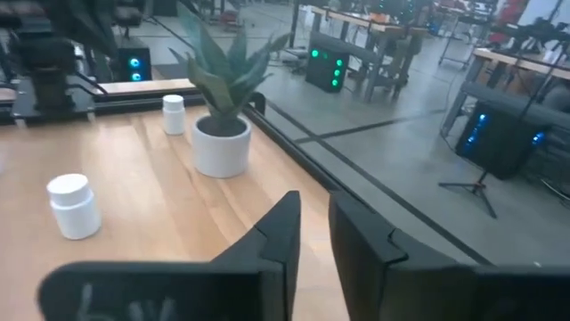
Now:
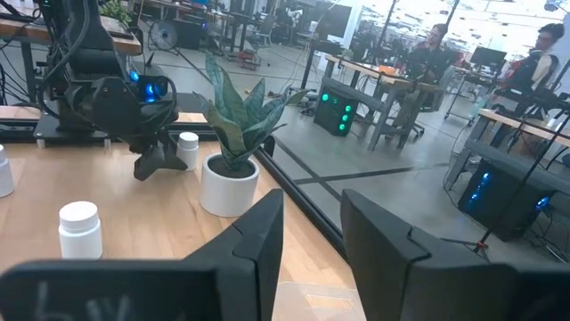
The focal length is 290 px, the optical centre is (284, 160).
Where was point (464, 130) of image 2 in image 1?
[459, 74]
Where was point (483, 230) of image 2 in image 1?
[480, 171]
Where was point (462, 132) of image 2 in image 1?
[457, 76]
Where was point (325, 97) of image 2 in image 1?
[315, 53]
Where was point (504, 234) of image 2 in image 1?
[501, 173]
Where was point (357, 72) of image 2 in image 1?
[346, 23]
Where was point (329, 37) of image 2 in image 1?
out of view
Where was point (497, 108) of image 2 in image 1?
[493, 46]
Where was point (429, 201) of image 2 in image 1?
[427, 149]
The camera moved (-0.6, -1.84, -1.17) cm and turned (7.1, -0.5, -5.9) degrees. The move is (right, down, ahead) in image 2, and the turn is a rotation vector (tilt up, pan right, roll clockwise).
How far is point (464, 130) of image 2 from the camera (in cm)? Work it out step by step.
Match in image 1: (459, 74)
Lens distortion: small
Without the rotation = (459, 74) rotated by (-7.1, 0.5, 5.9) degrees = (464, 129)
Parallax in y = 129 − 130 = -1 px, too small to triangulate
Estimated depth ≈ 433.4 cm
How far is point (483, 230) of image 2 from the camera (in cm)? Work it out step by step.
Match in image 1: (480, 171)
Lens distortion: small
Without the rotation = (480, 171) rotated by (-7.1, 0.5, 5.9) degrees = (483, 228)
Parallax in y = 228 − 230 = -2 px, too small to triangulate
Estimated depth ≈ 244.2 cm
